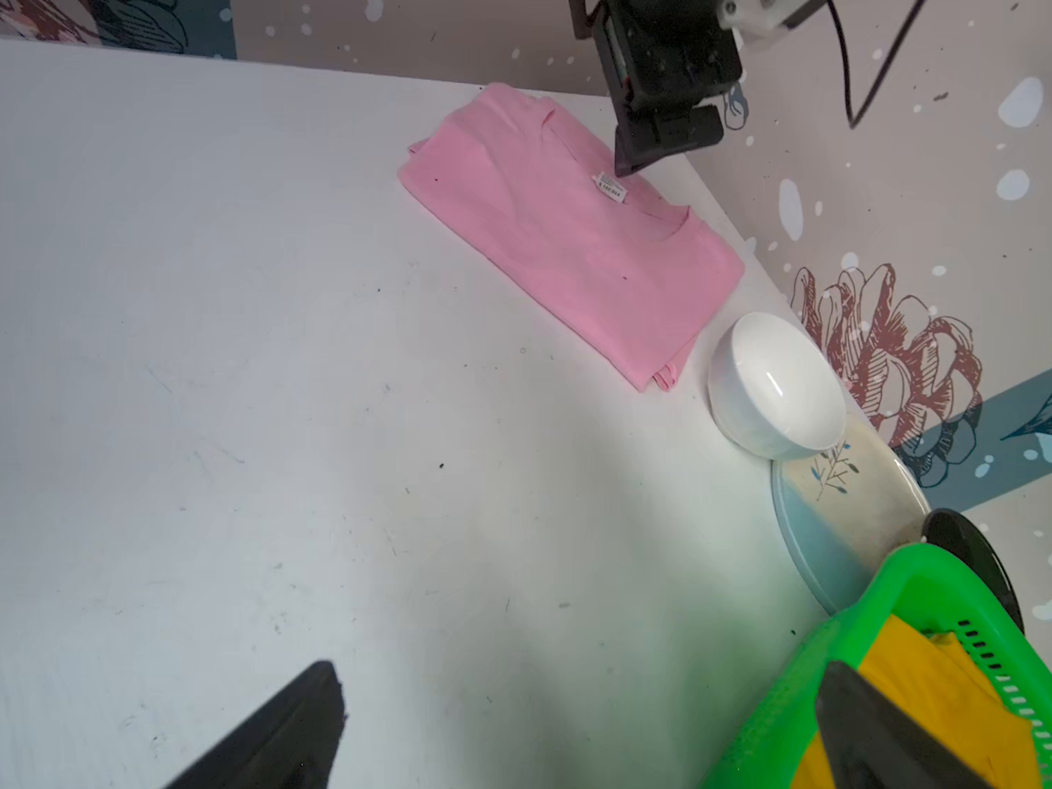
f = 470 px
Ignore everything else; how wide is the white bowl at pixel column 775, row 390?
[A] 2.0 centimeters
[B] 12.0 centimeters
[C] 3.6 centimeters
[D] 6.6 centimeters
B
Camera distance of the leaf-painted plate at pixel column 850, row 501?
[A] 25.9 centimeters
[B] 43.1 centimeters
B
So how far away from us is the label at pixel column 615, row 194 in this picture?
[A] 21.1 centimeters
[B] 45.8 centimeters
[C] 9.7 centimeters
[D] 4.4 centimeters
B
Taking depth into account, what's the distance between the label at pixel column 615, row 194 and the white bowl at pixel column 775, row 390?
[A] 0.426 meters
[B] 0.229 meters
B
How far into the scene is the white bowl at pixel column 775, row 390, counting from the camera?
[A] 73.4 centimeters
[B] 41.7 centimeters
B
